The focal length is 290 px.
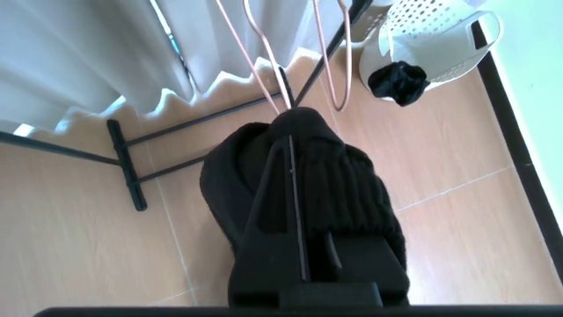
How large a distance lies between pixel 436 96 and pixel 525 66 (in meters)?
0.37

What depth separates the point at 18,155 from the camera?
1.22 meters

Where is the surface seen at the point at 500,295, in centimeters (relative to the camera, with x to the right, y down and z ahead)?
(106.0, 65.1, 135.9)

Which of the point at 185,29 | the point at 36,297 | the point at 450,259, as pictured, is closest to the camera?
the point at 185,29

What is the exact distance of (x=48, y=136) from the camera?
124.3 cm

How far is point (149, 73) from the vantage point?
1073mm

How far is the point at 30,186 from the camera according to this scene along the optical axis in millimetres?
1197

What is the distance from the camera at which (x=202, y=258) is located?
48.21 inches

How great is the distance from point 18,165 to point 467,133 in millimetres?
2064

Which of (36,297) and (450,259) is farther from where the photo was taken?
(450,259)

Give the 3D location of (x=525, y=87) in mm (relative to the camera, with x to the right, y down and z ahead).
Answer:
(1140, -325, 1313)

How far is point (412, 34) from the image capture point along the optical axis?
4.514ft

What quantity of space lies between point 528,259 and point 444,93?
0.91 m

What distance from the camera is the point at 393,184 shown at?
4.500 ft

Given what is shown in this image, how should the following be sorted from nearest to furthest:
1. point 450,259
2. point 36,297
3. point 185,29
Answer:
point 185,29, point 36,297, point 450,259

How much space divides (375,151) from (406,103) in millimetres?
327

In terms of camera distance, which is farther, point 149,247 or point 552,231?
point 552,231

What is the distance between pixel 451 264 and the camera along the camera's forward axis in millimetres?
1353

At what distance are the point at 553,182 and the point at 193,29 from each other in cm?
168.3

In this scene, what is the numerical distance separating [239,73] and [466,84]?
3.828 feet

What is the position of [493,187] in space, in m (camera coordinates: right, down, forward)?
(1.083, 0.148, 1.431)

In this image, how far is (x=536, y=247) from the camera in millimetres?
1411
